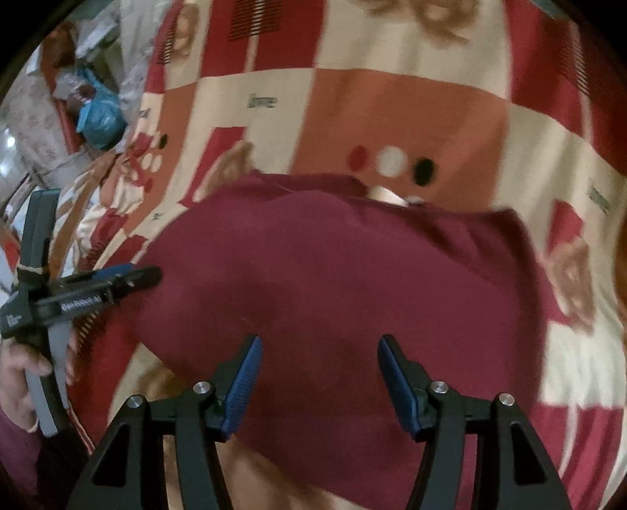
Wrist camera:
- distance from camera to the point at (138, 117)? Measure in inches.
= 13.2
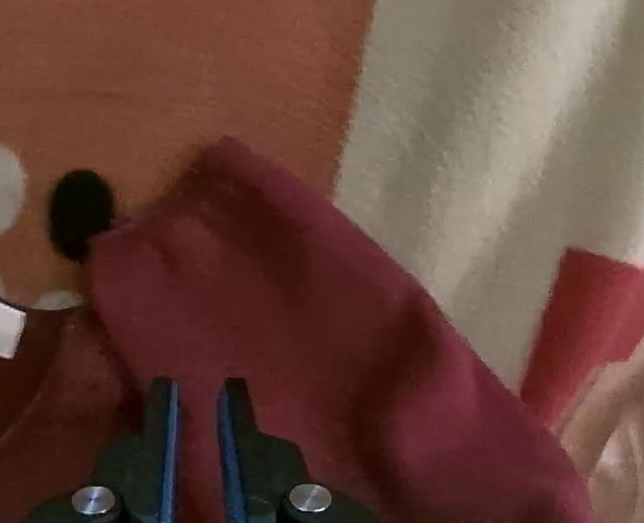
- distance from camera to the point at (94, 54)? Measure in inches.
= 6.2
